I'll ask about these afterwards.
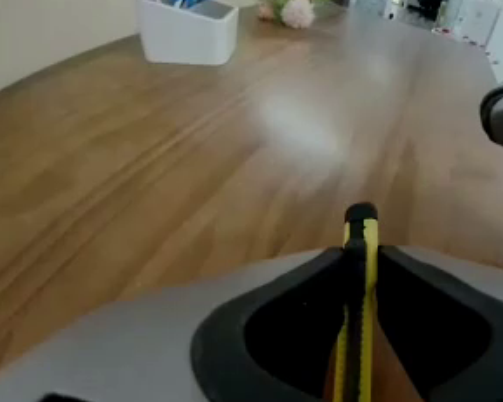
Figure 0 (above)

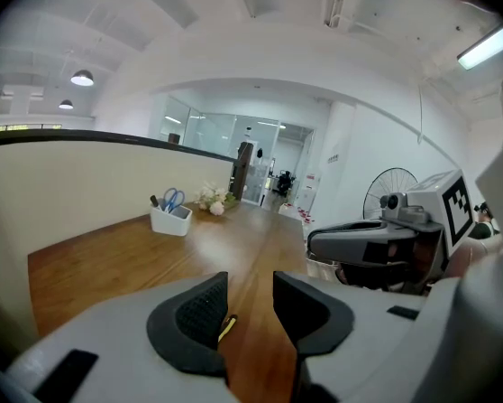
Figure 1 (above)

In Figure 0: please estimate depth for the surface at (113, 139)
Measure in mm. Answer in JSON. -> {"estimate_mm": 235}
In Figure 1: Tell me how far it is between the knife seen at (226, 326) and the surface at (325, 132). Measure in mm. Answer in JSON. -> {"estimate_mm": 3866}
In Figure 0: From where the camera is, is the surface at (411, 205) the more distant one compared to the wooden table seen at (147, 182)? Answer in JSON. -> {"estimate": false}
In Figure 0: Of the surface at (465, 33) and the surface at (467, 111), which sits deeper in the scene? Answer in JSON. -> {"estimate": "surface at (465, 33)"}
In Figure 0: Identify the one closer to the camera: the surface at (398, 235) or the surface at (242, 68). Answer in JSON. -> {"estimate": "surface at (398, 235)"}
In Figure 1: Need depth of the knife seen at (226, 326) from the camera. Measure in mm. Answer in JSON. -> {"estimate_mm": 171}
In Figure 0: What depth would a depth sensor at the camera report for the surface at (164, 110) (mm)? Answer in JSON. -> {"estimate_mm": 260}
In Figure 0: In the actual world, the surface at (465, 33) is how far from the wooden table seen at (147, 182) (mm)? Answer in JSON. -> {"estimate_mm": 2787}
